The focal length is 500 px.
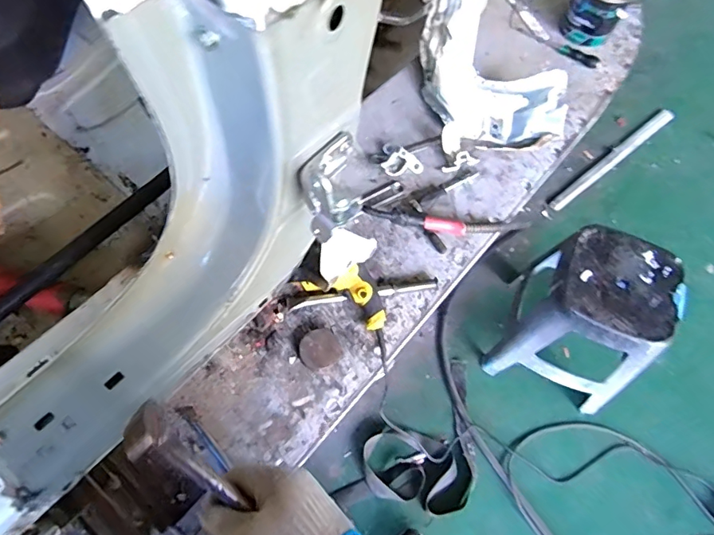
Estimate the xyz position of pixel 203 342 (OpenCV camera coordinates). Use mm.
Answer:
(-179, 88, 587)

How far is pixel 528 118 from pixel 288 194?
1000 mm

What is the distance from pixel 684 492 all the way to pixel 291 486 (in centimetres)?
147.6

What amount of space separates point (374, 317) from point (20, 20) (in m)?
0.80

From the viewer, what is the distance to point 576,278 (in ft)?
4.09

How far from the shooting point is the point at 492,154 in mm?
1295

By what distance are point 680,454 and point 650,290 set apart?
66.2cm

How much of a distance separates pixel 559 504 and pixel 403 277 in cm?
88.1

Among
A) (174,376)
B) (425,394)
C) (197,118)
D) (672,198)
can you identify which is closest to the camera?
(197,118)

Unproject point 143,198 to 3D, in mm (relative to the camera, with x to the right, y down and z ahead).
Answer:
(-299, -97, 705)

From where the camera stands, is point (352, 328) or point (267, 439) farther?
point (352, 328)

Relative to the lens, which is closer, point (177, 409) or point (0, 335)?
point (0, 335)

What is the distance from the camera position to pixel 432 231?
1146mm

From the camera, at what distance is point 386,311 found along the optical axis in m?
1.09

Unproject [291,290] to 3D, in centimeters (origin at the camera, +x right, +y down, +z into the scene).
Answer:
(-14.2, 4.9, 108.5)

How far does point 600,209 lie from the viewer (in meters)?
1.84

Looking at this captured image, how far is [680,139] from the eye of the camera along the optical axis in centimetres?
208.2

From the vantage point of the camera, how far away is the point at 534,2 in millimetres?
1569

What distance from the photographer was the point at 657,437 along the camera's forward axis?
5.325 feet

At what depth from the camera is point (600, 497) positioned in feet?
4.71

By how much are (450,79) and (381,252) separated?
0.54 metres

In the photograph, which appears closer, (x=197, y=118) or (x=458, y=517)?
(x=197, y=118)

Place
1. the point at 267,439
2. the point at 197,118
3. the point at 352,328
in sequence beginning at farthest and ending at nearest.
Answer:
the point at 352,328 → the point at 267,439 → the point at 197,118
